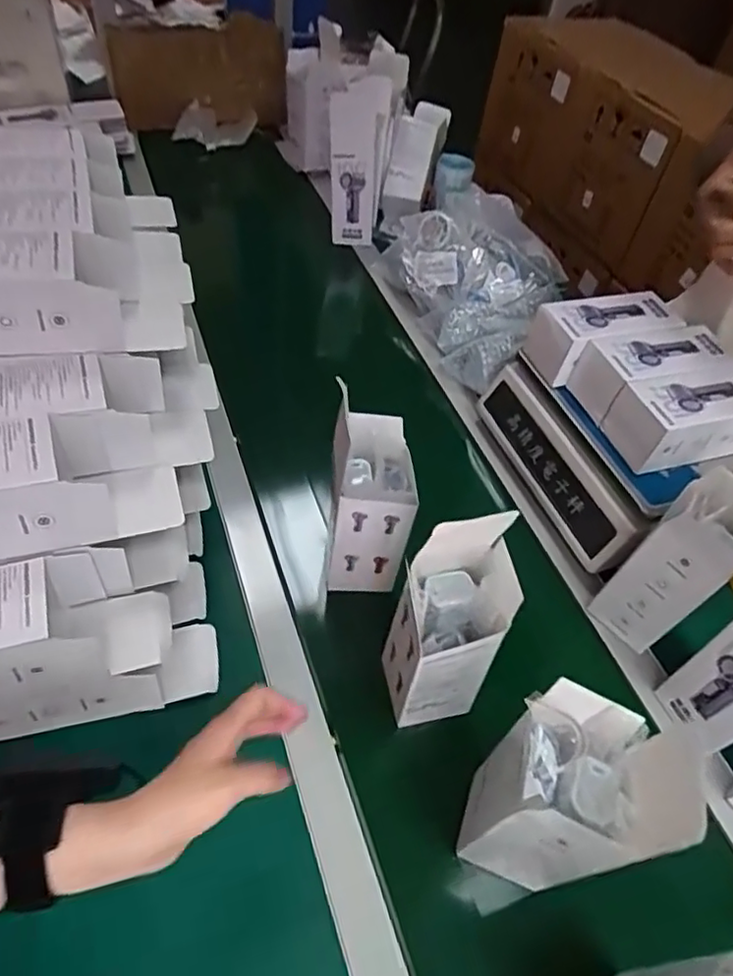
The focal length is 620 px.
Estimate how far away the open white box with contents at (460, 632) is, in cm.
50.7
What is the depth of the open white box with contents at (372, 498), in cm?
61.3
